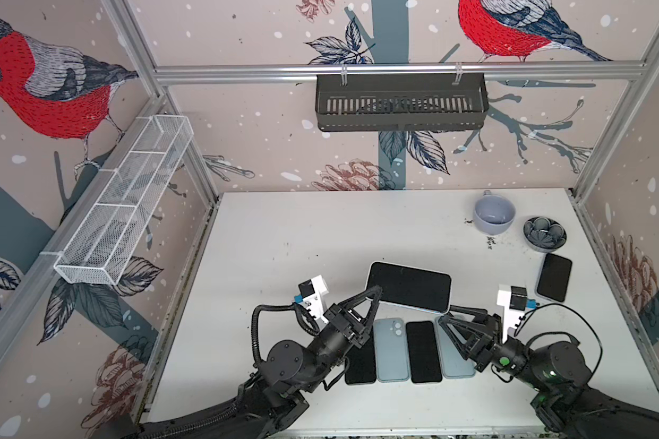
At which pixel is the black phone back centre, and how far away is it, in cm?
(424, 356), 89.1 cm
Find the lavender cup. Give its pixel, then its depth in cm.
(494, 214), 114.6 cm
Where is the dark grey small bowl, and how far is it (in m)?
(543, 233), 1.117 m
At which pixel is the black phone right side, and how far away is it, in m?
(554, 282), 1.017 m
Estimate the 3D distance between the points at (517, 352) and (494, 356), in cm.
5.1
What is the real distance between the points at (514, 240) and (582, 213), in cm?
31.3
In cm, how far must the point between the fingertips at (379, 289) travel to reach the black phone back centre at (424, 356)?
29.6
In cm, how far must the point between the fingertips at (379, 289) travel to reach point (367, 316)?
5.9
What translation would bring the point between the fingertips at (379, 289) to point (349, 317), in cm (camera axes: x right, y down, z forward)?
-5.0, 4.2, -4.1
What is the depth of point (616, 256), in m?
1.104
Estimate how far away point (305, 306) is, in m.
0.691
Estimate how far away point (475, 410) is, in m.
0.833
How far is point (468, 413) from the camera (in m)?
0.854
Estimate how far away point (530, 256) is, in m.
1.091
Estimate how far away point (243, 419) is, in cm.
54.7
